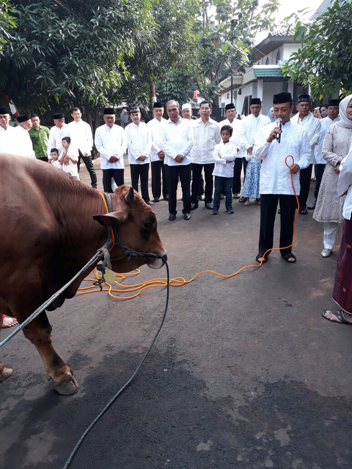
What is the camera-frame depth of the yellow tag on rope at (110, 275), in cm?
276.6
